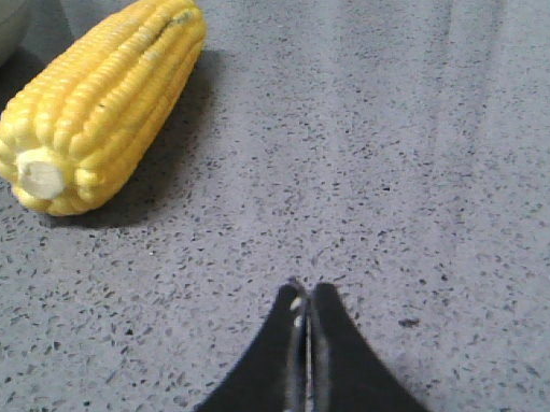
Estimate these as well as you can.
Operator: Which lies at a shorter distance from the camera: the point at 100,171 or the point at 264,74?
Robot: The point at 100,171
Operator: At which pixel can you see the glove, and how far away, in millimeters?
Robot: I don't see the glove anywhere in the frame.
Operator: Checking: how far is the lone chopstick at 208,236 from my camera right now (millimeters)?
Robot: I don't see the lone chopstick anywhere in the frame.
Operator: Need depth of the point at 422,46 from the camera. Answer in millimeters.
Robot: Around 312 millimeters
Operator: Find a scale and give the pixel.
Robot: I can't answer that: there isn't a scale in the photo.
